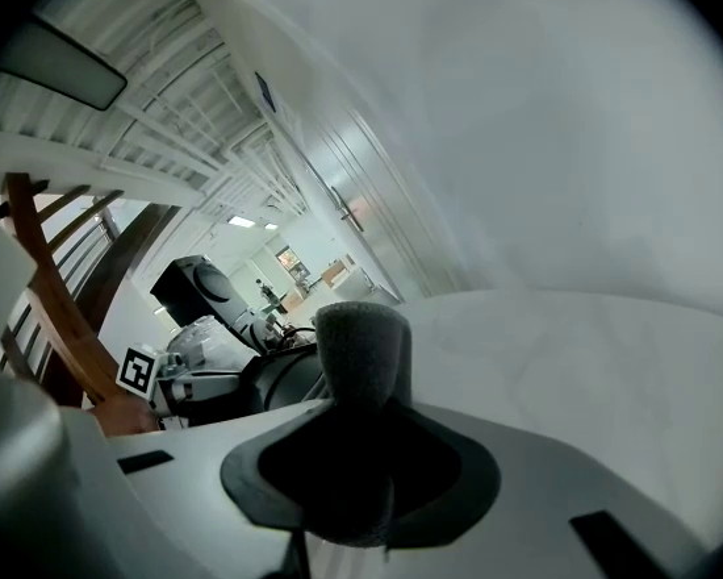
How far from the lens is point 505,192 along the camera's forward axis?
0.21 meters

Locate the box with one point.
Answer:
(281, 378)

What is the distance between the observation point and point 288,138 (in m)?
1.19

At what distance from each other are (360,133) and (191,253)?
4.33m

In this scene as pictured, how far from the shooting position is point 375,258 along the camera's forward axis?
4.924ft

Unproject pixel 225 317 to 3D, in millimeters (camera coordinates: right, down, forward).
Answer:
(-1344, 268, 1719)

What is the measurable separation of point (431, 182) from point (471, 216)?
101 millimetres

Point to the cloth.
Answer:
[210,342]

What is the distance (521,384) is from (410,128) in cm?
38.1

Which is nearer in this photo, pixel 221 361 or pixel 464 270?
pixel 464 270

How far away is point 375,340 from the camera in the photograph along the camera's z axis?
9.2 cm

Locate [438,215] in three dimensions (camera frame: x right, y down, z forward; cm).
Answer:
(16.3, -15.9, 39.6)

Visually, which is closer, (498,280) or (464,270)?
(498,280)

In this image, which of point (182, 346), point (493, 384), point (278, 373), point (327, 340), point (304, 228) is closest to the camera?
point (327, 340)

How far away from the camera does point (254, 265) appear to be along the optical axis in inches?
170.00

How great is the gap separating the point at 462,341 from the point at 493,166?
0.713 feet

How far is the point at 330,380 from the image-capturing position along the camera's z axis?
0.09 meters

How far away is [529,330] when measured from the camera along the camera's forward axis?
0.475 ft

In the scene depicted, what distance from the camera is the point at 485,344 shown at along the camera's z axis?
0.557 ft
